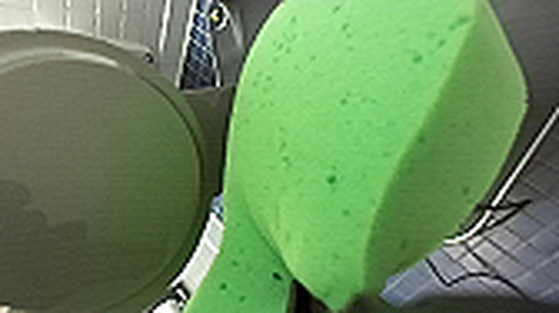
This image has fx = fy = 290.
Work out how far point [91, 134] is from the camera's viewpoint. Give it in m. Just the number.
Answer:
0.11
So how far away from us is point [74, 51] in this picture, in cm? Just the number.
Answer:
11
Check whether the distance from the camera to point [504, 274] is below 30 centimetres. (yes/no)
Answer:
no
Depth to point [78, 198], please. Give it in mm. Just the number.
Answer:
113
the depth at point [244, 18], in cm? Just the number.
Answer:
60
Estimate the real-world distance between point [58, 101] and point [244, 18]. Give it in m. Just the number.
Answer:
0.56
